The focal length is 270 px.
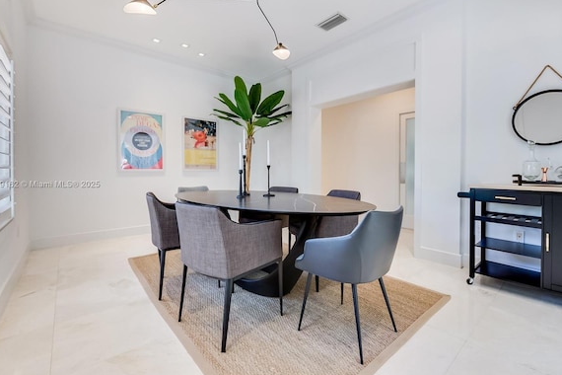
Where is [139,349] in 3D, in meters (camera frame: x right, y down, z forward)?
(-0.82, 0.94, 1.58)

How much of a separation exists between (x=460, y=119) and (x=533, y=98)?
1.87 ft

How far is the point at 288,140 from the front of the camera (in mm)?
5114

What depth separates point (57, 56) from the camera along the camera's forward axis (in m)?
3.58

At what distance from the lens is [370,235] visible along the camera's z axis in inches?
57.7

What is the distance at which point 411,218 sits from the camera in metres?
4.63

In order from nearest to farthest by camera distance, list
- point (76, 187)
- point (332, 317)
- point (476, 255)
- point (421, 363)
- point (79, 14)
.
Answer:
point (421, 363) → point (332, 317) → point (476, 255) → point (79, 14) → point (76, 187)

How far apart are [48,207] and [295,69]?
422cm

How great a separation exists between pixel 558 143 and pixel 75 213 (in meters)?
5.55

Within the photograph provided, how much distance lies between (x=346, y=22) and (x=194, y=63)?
270cm

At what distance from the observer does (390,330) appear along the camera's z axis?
1739mm

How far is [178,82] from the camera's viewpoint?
4607 mm

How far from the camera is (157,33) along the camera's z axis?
3.66 metres

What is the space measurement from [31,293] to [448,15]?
4.77 metres

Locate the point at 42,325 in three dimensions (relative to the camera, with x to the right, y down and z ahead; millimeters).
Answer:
(-1588, 918, 1837)

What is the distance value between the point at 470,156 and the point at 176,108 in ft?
14.2

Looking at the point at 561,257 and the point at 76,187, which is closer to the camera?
the point at 561,257

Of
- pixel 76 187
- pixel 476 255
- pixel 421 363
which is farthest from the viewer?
pixel 76 187

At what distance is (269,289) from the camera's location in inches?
84.1

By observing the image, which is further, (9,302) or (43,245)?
(43,245)

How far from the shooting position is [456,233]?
2.81 meters

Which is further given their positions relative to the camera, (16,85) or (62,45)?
(62,45)

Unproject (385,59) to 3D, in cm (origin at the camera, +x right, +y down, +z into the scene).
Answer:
(133, -163, 332)
